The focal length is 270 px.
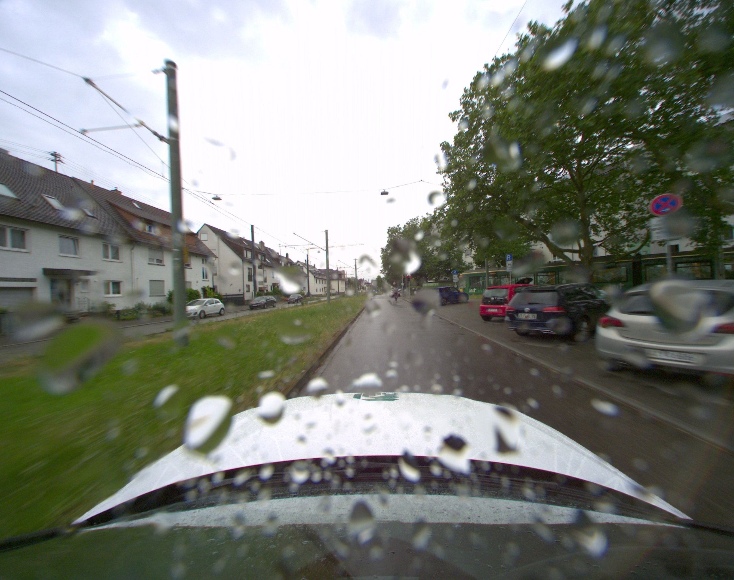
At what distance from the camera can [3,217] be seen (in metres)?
15.4

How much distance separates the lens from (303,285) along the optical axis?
248 feet

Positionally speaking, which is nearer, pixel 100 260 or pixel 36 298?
pixel 36 298

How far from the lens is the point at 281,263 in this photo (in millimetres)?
60474

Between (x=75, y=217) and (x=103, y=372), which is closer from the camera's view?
(x=103, y=372)

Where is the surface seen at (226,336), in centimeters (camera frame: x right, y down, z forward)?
(-384, 124, 722)

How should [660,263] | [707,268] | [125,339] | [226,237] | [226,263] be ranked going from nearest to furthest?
[125,339] < [707,268] < [660,263] < [226,263] < [226,237]

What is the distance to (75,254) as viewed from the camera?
19.2 m

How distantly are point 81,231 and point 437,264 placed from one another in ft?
129

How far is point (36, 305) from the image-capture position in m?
16.9

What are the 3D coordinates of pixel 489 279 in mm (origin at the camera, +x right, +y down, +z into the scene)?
(12489, -877, 29153)

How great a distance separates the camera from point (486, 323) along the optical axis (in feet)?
35.5

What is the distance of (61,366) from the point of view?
19.1 feet

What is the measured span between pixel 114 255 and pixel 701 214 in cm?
3909

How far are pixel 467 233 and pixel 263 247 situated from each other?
4677 centimetres

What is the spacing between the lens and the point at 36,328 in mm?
15191

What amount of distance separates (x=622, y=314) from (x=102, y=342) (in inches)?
512

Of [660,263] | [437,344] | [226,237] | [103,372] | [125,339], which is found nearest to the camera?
[103,372]

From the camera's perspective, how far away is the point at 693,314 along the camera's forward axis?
3631 mm

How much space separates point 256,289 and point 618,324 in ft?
131

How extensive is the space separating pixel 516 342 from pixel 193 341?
8488mm

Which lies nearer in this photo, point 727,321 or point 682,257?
point 727,321

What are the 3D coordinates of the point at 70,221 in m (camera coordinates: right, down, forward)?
(-20.54, -4.52, 18.71)
